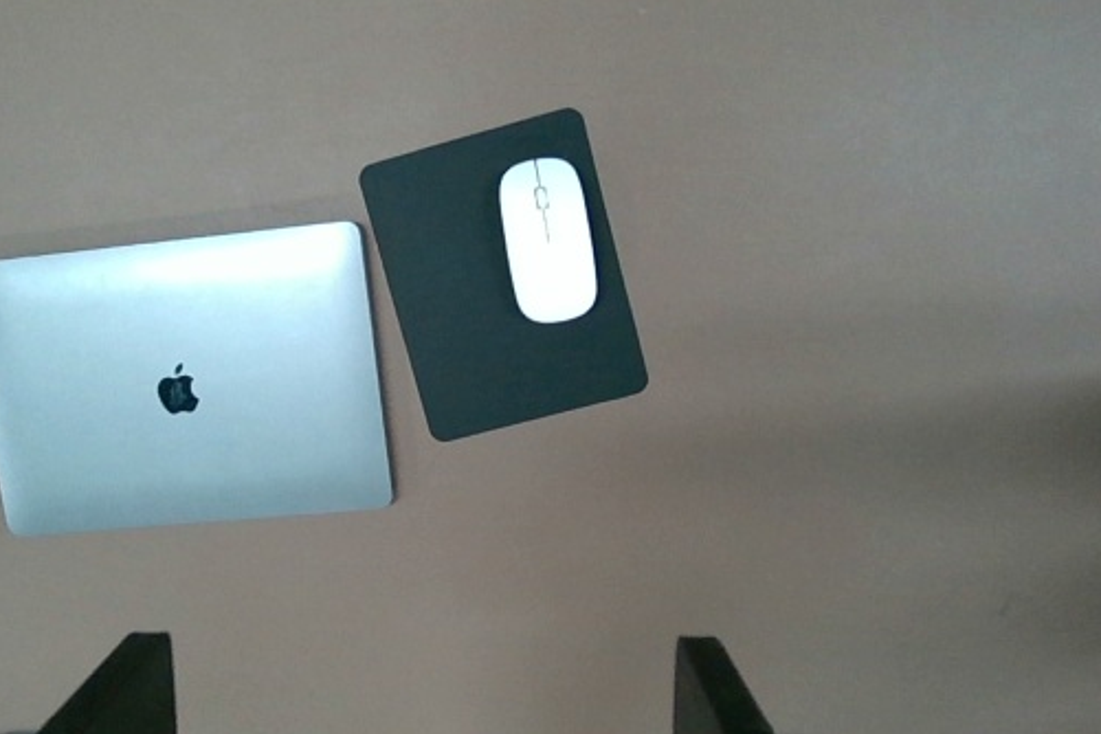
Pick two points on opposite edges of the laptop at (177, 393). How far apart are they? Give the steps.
True size ≈ 21.2 cm
Opposite edges: (160, 242), (192, 521)
Size in pixels = √((192 - 160)² + (521 - 242)²) = 281 px
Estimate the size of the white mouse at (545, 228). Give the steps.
True size ≈ 11.3 cm
Opposite edges: (534, 159), (561, 321)
Size in pixels = √((561 - 534)² + (321 - 159)²) = 164 px
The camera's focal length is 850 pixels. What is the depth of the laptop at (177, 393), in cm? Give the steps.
Depth = focal length × true size / size in pixels = 850 × 21.2 / 281 = 64.1 cm
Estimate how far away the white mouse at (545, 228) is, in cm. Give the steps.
Depth = focal length × true size / size in pixels = 850 × 11.3 / 164 = 58.6 cm
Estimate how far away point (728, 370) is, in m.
0.62
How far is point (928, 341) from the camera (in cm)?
60.4
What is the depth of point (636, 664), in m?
0.65
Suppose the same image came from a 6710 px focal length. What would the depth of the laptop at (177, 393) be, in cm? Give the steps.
Depth = focal length × true size / size in pixels = 6710 × 21.2 / 281 = 506.2 cm
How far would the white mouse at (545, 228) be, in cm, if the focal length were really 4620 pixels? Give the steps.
Depth = focal length × true size / size in pixels = 4620 × 11.3 / 164 = 318.3 cm
